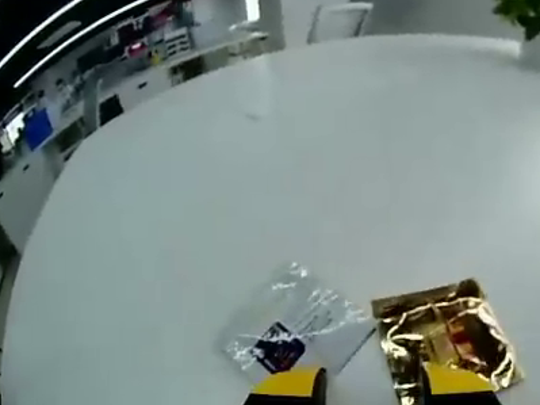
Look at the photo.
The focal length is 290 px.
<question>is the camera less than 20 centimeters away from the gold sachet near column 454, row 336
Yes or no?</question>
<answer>yes</answer>
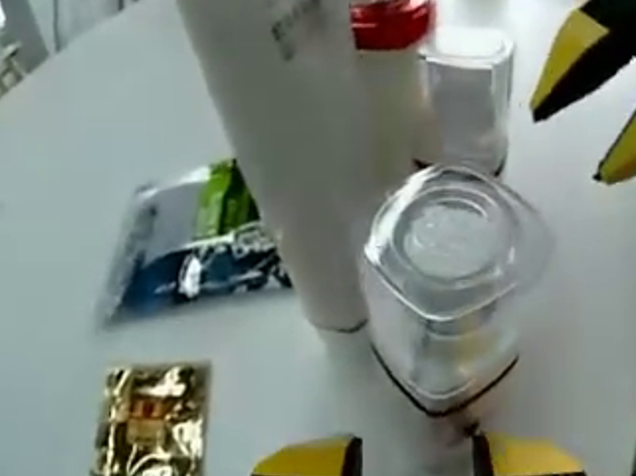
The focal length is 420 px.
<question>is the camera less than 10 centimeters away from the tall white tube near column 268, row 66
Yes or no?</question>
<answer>yes</answer>
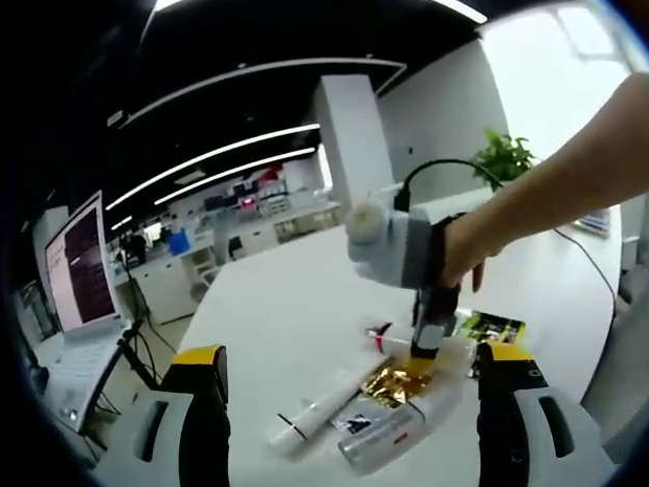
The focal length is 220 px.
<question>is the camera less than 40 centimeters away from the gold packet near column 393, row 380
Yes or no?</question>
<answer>yes</answer>
